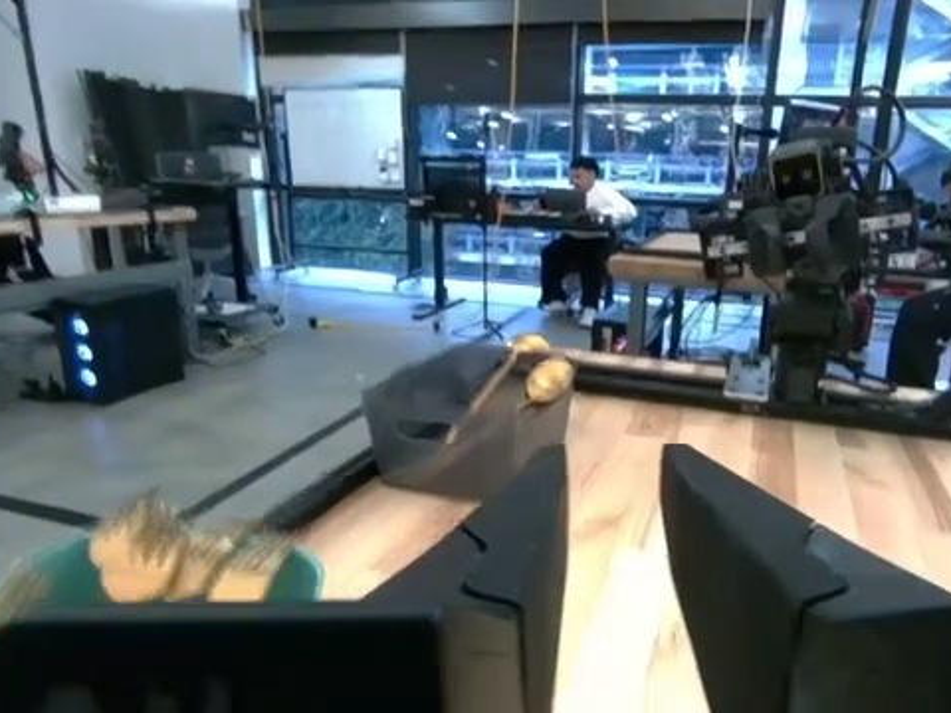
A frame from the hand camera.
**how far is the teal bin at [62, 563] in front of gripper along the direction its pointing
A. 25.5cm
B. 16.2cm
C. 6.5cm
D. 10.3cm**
B.

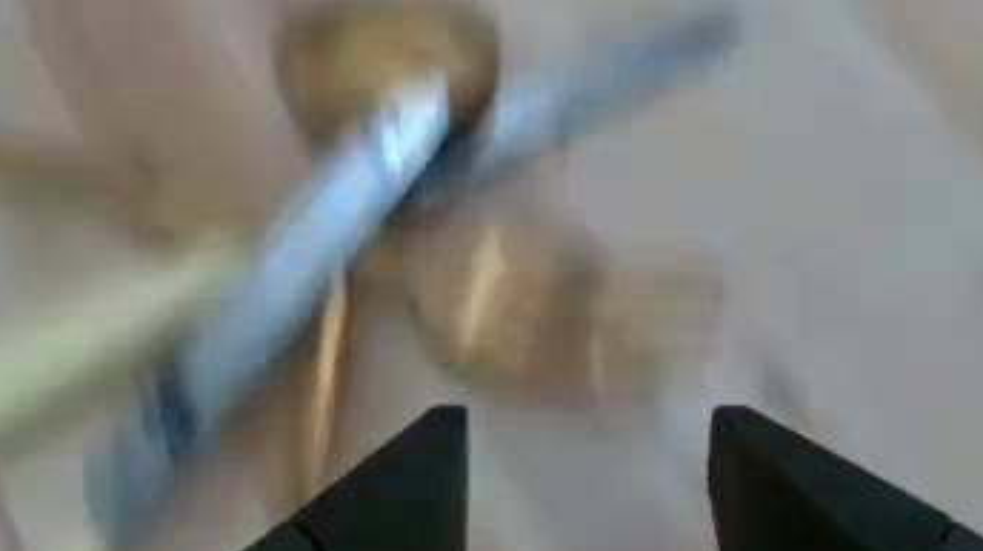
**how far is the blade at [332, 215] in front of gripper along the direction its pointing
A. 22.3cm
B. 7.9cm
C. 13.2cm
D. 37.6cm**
B.

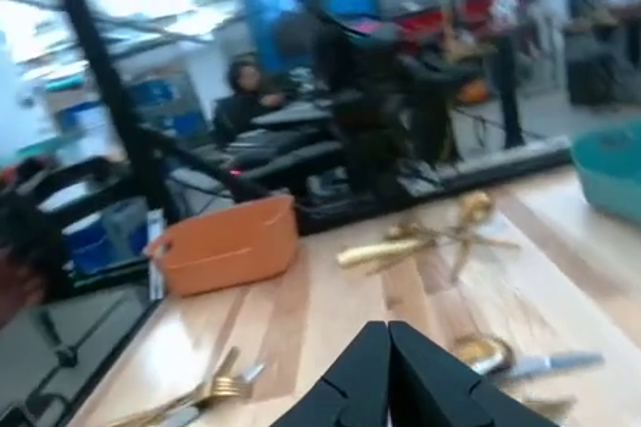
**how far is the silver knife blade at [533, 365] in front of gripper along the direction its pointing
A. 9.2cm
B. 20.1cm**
B.

